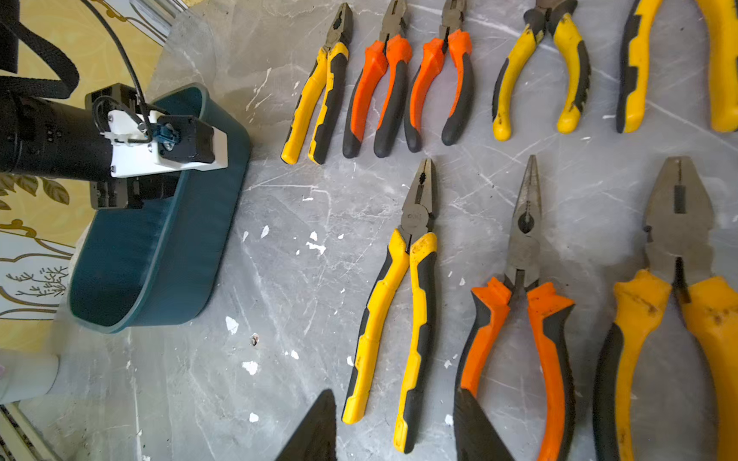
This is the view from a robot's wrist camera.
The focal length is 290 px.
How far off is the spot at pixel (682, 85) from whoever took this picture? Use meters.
0.158 meters from the camera.

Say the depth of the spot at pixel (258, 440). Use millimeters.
Depth: 233 millimeters.

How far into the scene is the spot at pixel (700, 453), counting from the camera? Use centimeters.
11.4 centimeters or so.

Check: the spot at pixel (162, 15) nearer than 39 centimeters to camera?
no

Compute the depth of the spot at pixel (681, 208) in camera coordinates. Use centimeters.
Maybe 13.0 centimeters.

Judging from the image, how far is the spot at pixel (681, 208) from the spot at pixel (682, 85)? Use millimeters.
About 81 millimeters.

